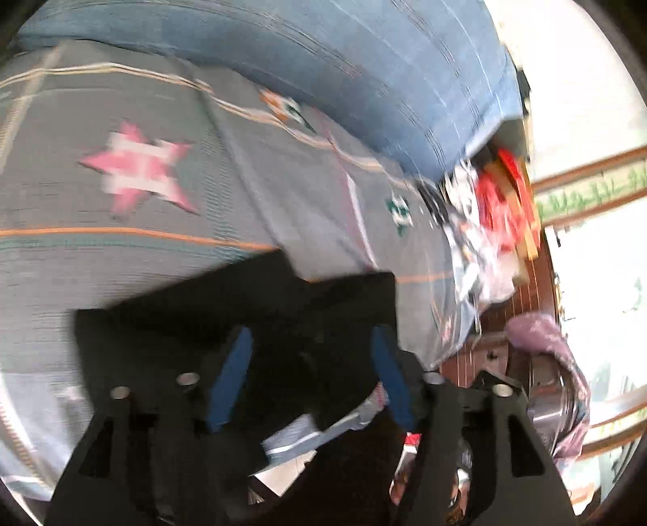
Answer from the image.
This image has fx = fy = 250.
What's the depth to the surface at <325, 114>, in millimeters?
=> The distance from the camera to the surface at <325, 114> is 383 mm.
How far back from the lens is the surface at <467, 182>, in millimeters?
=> The camera sees the surface at <467, 182> at a depth of 622 mm.
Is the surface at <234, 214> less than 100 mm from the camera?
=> nope
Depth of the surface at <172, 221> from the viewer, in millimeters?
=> Relative to the camera, the surface at <172, 221> sits at a depth of 171 mm.
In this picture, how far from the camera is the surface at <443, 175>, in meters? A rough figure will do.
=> From the viewpoint of this photo, the surface at <443, 175> is 0.64 m away.
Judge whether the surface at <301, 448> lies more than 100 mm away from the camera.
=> yep
